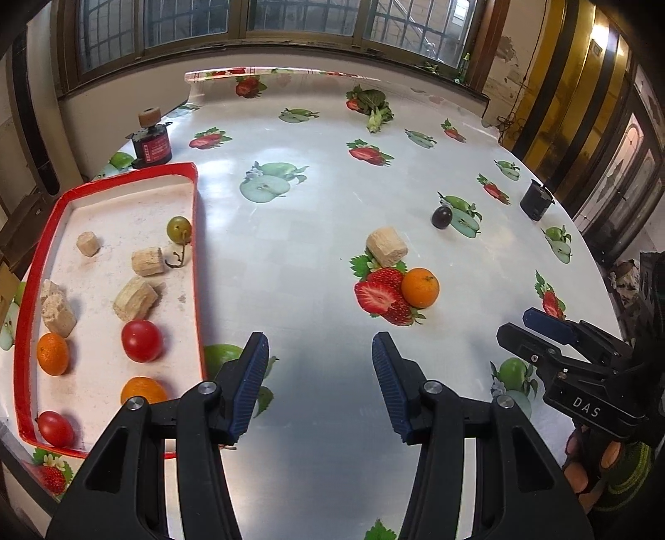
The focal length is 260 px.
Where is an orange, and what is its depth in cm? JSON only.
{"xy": [419, 283], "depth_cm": 20.4}
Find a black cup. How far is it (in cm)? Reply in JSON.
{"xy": [534, 205], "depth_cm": 35.3}
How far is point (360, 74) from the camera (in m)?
1.011
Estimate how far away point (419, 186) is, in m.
0.342
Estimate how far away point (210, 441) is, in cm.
5.4
